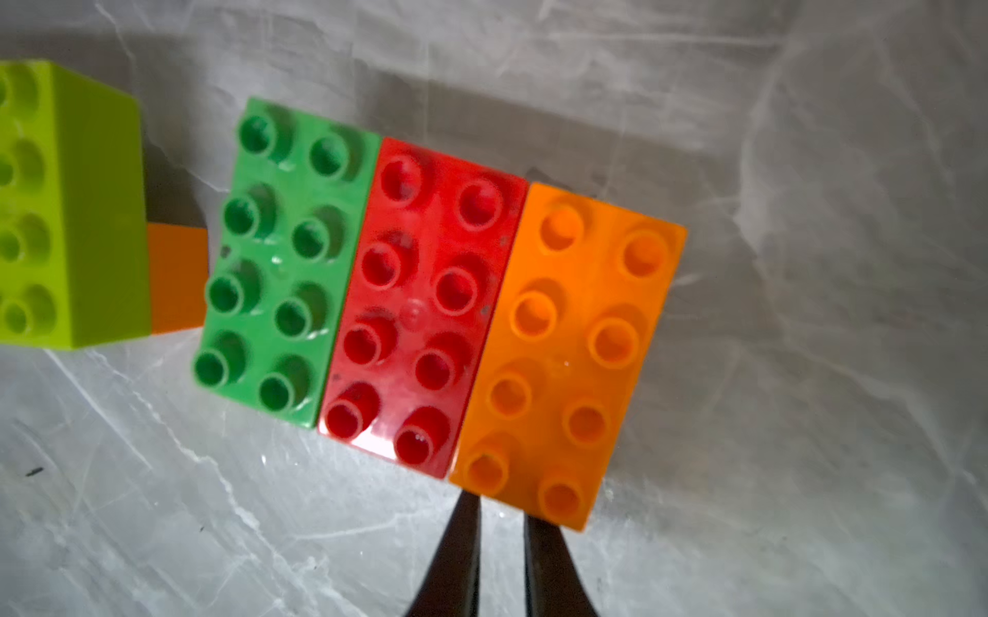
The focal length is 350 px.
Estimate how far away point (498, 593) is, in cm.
12.2
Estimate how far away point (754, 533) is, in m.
0.11
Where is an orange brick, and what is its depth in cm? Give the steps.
Pixel: (571, 347)
Edge pixels: (489, 335), (637, 381)
Apparent size = √((637 − 489)² + (381 − 335)²) = 155 px
Actual size ≈ 3.1 cm
Distance from the camera = focal length × actual size / apparent size = 350 × 3.1 / 155 = 7.0 cm
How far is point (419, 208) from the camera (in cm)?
7.2
